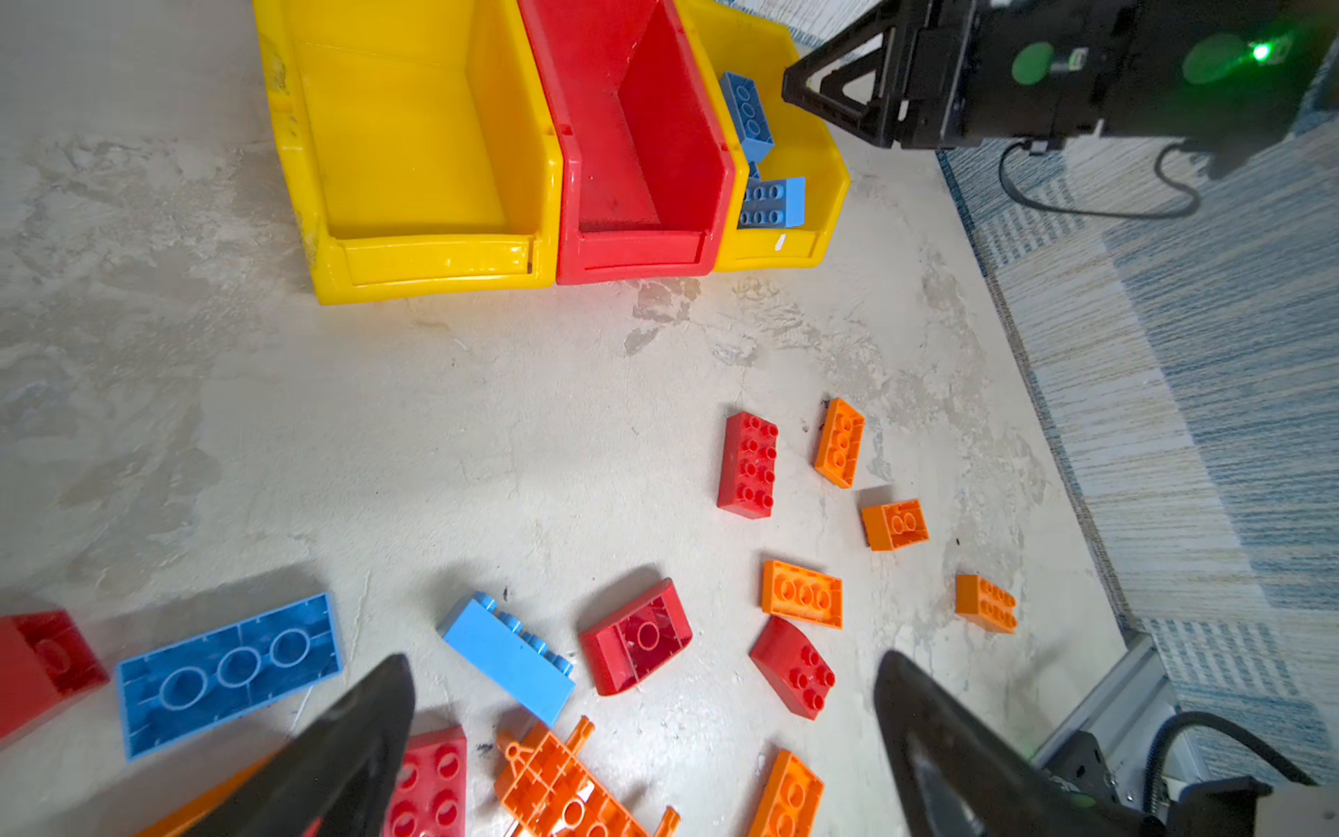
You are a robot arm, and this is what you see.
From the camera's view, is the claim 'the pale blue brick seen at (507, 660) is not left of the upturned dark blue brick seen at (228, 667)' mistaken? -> No.
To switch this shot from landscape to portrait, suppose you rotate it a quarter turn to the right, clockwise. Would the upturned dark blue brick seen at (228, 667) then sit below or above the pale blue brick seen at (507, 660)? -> Above.
